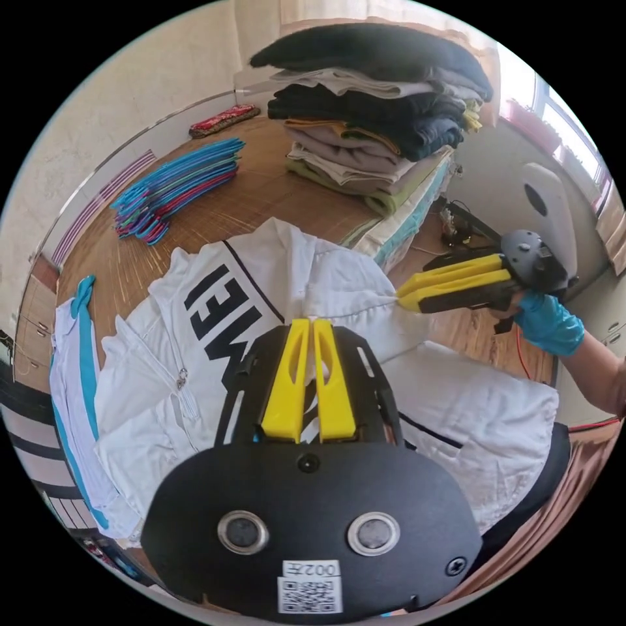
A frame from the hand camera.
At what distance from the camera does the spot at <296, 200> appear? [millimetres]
Approx. 316 mm

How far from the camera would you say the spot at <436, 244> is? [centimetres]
Approx. 92.7 cm

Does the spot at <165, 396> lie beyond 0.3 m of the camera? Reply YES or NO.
NO

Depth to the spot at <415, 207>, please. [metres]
Approx. 0.343 m

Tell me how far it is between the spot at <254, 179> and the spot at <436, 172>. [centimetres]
Approx. 57.9 cm

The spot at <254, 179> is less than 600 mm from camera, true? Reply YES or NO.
YES

